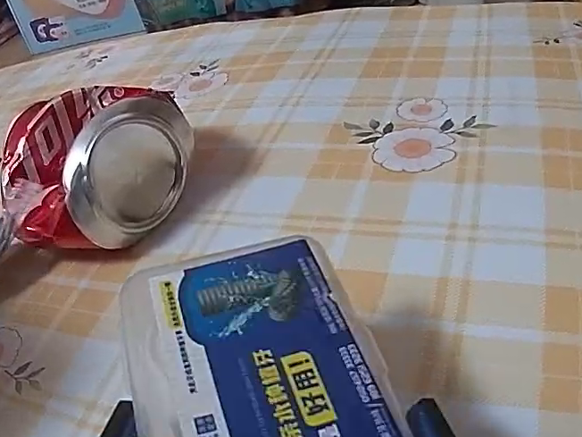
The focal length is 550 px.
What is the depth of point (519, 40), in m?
0.318
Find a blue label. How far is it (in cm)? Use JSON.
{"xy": [313, 432], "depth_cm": 10.4}
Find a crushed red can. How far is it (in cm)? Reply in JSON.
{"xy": [95, 162], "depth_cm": 21.0}
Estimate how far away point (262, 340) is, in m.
0.120
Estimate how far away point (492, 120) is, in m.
0.253
